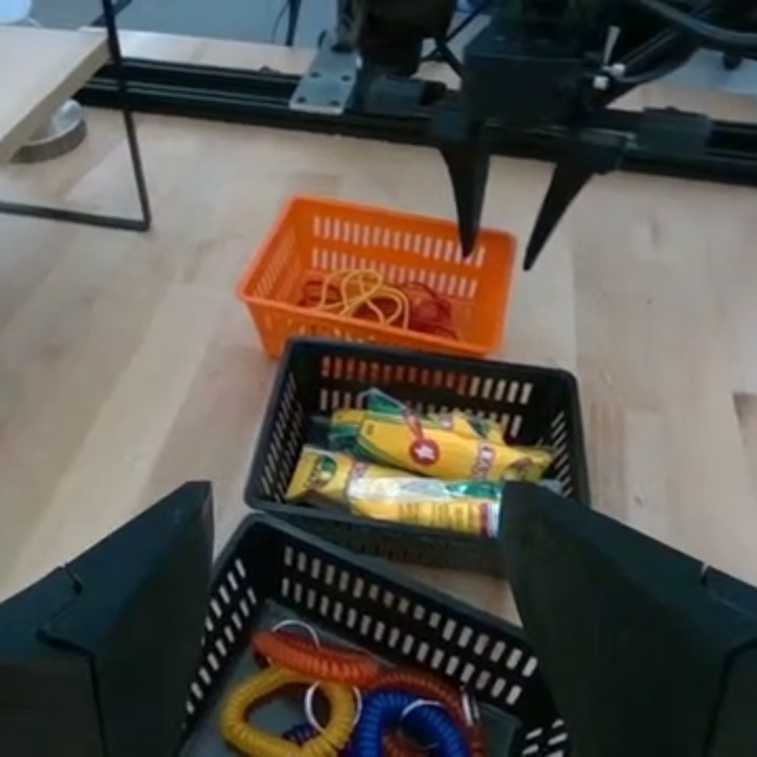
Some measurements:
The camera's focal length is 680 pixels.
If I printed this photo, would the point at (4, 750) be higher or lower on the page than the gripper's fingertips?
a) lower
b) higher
a) lower
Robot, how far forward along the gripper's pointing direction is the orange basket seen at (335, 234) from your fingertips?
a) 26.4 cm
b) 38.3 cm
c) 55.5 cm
b) 38.3 cm
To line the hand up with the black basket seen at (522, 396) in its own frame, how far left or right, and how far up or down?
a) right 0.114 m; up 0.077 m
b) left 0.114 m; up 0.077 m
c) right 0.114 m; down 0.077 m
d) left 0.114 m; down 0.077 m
c) right 0.114 m; down 0.077 m
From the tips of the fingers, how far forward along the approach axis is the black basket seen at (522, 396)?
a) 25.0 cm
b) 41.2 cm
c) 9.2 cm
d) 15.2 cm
a) 25.0 cm
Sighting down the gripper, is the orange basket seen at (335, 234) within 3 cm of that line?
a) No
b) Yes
b) Yes
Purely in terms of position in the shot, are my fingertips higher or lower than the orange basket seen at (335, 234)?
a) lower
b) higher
a) lower
